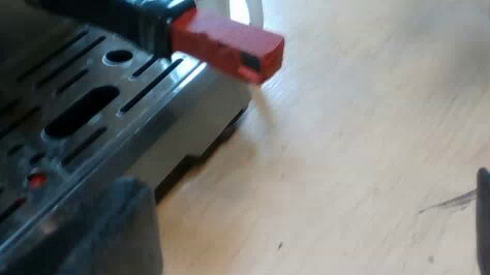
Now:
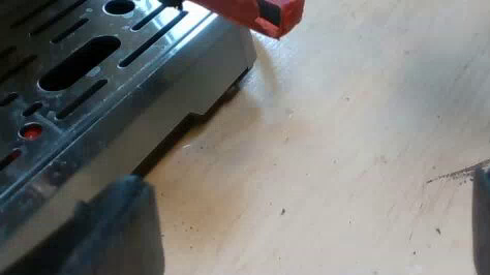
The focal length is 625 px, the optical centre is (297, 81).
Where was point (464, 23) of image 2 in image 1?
[452, 55]
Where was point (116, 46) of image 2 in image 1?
[115, 94]
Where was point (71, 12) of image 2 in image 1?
[73, 64]
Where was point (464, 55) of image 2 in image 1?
[453, 87]
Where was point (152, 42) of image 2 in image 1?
[149, 89]
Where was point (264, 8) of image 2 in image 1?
[244, 59]
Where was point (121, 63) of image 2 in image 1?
[120, 110]
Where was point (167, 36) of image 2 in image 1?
[164, 83]
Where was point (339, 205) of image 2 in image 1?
[334, 237]
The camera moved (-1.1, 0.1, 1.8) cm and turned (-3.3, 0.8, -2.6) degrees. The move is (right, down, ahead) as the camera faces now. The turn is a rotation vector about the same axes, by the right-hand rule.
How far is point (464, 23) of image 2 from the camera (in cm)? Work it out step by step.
Match in image 1: (452, 55)
Lens distortion: small
Without the rotation = (452, 55) rotated by (3.3, -0.8, 2.6) degrees = (445, 26)
Shift in x = 445 − 464 = -19 px
Pixels from centre = 445 − 297 = 148 px
Depth = (focal length × move right − pixels from centre × move ahead) / shift = (625 × (-1.1) − 148 × 1.8) / (-19) = (-687.5 − 266.4) / (-19) = -953.9 / (-19) = 50.2 cm
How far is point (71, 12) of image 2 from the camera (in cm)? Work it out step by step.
Match in image 1: (73, 64)
Lens distortion: small
Without the rotation = (73, 64) rotated by (3.3, -0.8, 2.6) degrees = (64, 17)
Shift in x = 64 − 71 = -7 px, too small to triangulate
Depth by eye ≈ 39.2 cm
